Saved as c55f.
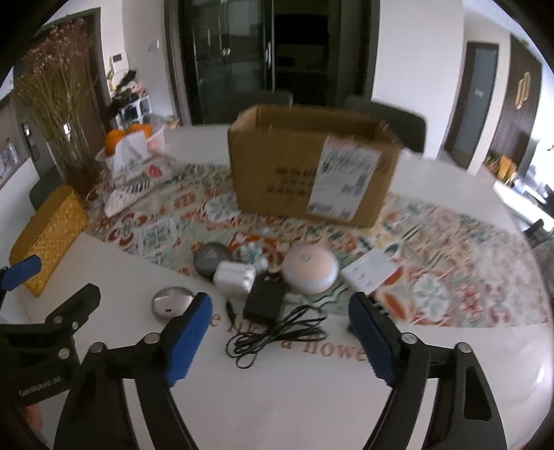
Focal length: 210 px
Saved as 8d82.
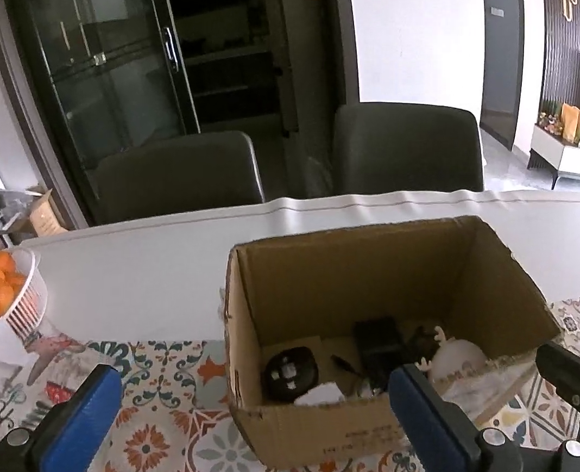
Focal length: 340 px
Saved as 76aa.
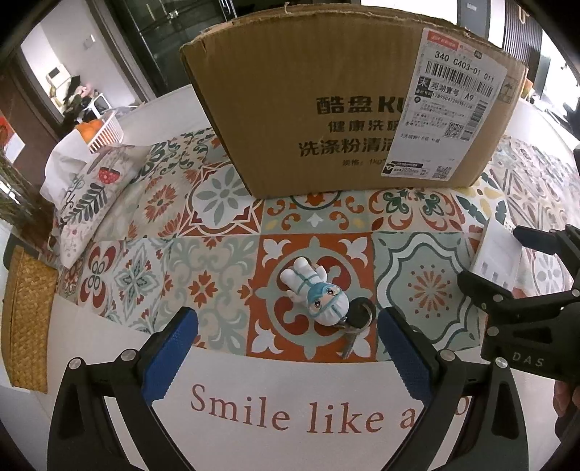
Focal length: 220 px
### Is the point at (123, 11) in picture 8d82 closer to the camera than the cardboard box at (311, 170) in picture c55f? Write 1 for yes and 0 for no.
0

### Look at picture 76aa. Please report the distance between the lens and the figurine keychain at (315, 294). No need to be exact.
~14 centimeters.

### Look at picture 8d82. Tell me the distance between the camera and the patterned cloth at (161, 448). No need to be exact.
~27 centimeters.

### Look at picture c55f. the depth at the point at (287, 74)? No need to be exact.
~250 centimeters.

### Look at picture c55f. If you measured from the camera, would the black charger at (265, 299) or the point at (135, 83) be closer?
The black charger at (265, 299).

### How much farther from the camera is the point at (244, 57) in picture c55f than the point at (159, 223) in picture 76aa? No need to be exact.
94 centimeters.

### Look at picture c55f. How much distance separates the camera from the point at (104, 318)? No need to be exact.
~23 centimeters.

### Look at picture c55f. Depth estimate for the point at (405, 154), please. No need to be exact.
~57 centimeters.

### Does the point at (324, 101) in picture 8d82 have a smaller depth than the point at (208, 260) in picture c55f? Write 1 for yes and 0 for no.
0

